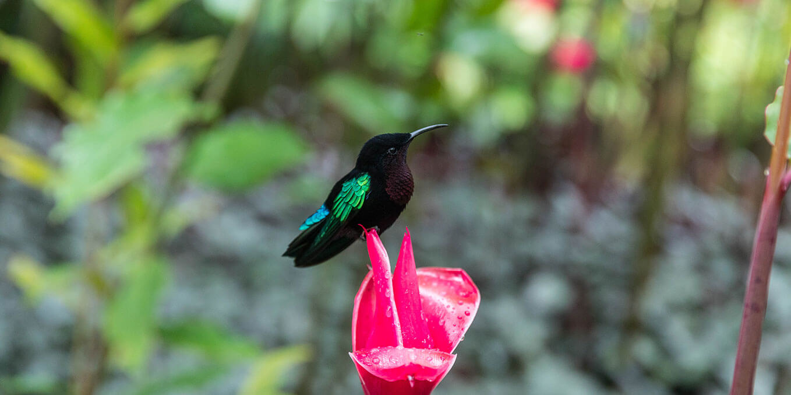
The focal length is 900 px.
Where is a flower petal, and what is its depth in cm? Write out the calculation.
Pixel: (380, 299)
Opposite edges: (373, 229), (379, 346)
Size in the image = sqrt((379 - 373)^2 + (346 - 229)^2) = 117 px
True size: about 5.8 cm
Depth = focal length * true size / size in the image = 900 * 5.8 / 117 = 44.6 cm
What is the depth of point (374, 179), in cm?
44.7
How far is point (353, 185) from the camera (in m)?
0.45
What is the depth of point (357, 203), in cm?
44.5
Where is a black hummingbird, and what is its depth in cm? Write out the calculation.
Pixel: (359, 199)
Opposite edges: (297, 266), (440, 123)
Size in the image = sqrt((440 - 297)^2 + (266 - 123)^2) = 202 px
True size: about 10.0 cm
Depth = focal length * true size / size in the image = 900 * 10.0 / 202 = 44.6 cm
